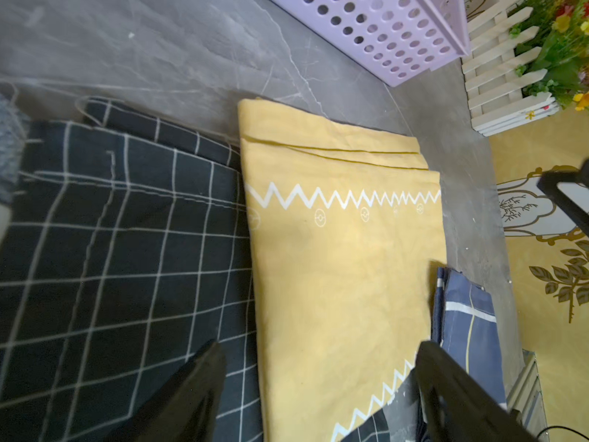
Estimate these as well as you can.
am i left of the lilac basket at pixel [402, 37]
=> Yes.
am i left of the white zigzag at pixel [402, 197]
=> Yes.
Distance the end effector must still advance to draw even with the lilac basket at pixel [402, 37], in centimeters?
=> Around 20.9 centimeters forward.
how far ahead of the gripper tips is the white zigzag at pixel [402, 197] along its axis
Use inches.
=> 6.3 inches in the pointing direction.
